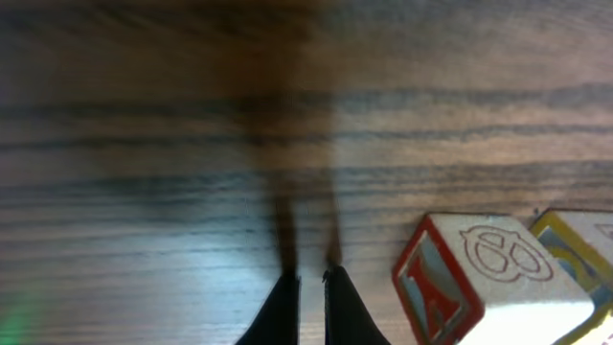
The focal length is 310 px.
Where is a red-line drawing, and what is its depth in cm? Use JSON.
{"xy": [505, 259], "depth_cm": 7.7}
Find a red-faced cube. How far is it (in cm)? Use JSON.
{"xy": [486, 287], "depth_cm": 6.8}
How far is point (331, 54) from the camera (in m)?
0.055
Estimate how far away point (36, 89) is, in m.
0.052
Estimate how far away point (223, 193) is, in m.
0.071
